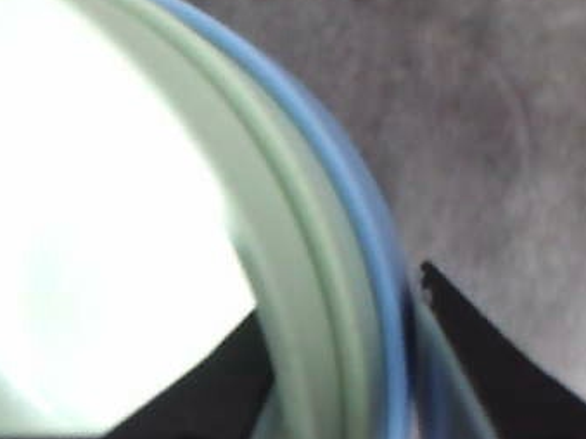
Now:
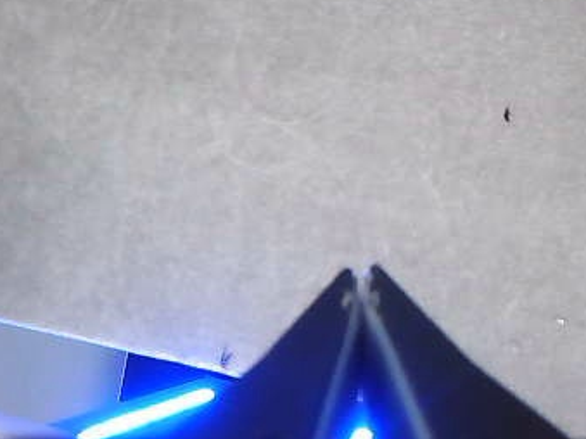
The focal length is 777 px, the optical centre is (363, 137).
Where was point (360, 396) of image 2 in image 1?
on the gripper
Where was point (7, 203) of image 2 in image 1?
out of view
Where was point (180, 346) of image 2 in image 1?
out of view
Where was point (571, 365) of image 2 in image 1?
out of view
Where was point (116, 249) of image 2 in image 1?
out of view
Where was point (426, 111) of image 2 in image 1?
out of view
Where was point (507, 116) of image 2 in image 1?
out of view
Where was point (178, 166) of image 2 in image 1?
out of view
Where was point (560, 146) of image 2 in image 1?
out of view
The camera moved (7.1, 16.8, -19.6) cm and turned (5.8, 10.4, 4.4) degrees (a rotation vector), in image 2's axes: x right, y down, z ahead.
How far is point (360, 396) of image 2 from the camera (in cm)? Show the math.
Same point in image 1: it moves with the camera, so can't triangulate
Depth by eye ≈ 11.9 cm
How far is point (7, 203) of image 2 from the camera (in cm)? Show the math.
Same point in image 1: out of view, so can't triangulate
Depth by eye ≈ 38.0 cm
